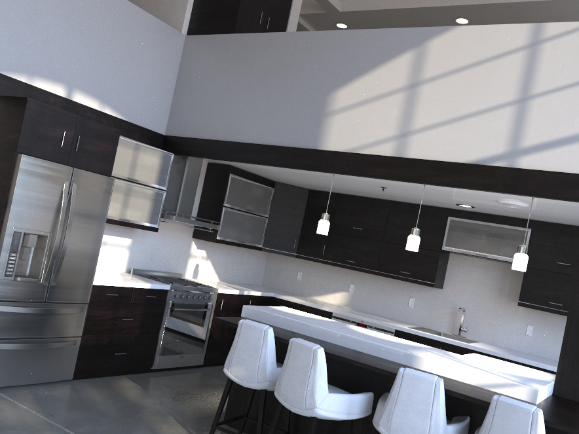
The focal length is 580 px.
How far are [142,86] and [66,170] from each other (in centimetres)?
168

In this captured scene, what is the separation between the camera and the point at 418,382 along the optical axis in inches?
128

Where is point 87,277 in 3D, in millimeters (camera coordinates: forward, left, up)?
(4910, 1696, -508)

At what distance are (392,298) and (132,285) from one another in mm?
3222

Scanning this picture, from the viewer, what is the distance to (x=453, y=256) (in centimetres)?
674

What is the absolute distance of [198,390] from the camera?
17.8 ft

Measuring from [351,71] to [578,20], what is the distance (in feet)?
10.2

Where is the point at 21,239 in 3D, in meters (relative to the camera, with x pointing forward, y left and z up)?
(4.38, 2.00, -0.17)

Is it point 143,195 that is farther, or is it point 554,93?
point 143,195

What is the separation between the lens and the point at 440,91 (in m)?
4.66

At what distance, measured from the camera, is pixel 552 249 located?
585 centimetres

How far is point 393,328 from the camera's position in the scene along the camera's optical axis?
627 centimetres

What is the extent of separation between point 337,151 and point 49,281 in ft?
8.49

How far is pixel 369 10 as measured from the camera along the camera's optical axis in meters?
7.38

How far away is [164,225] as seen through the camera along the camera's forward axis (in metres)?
6.48

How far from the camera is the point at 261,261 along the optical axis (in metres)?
8.07

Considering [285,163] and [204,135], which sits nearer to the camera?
[285,163]

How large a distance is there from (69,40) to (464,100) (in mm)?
3444

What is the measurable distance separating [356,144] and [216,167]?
232cm

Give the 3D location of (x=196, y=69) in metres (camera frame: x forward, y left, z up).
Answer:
(6.19, 0.98, 1.54)

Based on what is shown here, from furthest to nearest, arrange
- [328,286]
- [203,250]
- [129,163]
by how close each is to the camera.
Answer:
[328,286] > [203,250] > [129,163]

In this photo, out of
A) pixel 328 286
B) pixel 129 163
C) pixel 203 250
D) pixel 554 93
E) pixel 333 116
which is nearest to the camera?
pixel 554 93

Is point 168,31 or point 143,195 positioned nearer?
point 143,195
